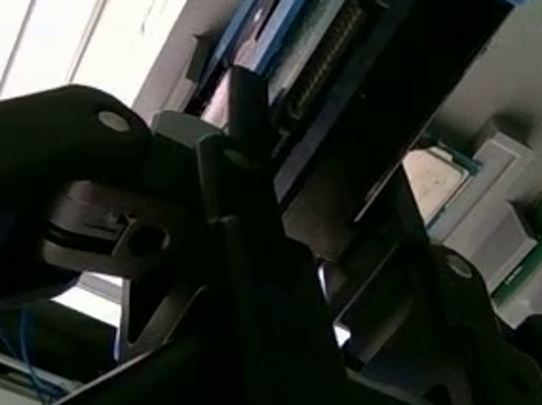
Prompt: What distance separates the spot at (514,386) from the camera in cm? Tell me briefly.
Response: About 9.6 centimetres from the camera.

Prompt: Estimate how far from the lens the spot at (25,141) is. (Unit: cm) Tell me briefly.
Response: I'd say 9.7 centimetres.

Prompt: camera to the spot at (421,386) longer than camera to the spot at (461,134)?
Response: No.

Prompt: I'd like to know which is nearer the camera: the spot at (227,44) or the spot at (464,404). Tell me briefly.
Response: the spot at (464,404)

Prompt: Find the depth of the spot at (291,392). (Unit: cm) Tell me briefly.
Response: It's about 7.5 centimetres away.

